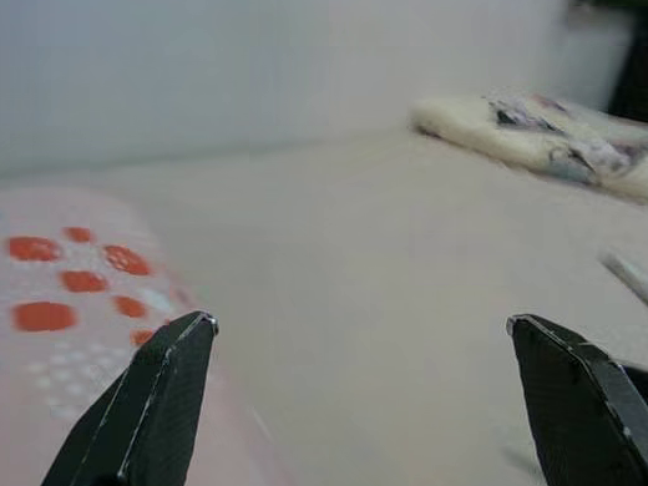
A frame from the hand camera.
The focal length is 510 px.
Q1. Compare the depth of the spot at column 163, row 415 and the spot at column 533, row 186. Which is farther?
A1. the spot at column 533, row 186

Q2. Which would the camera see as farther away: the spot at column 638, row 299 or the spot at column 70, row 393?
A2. the spot at column 638, row 299

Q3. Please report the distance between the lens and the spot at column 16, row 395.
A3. 0.24 m

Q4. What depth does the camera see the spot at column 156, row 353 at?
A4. 0.09 m

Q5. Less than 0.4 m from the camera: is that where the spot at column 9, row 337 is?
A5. yes

